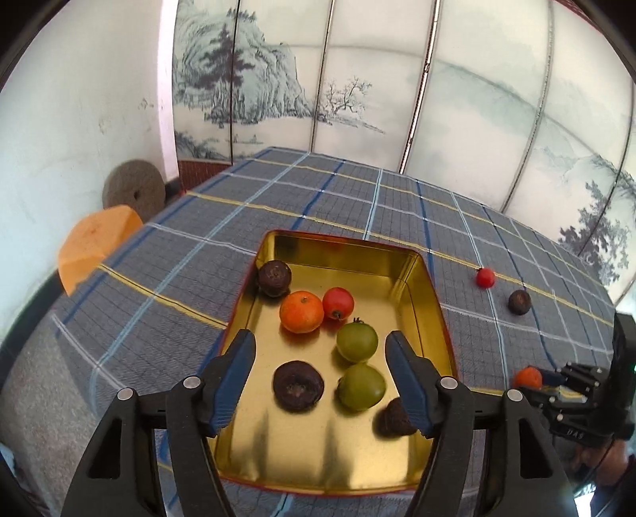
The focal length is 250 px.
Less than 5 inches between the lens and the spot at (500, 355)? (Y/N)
N.
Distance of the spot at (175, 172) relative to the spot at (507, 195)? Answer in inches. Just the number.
78.6
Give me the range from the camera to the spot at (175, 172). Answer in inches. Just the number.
56.8
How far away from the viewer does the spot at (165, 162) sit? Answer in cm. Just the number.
137.4
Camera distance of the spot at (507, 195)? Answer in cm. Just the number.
78.4
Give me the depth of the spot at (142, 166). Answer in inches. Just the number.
44.0
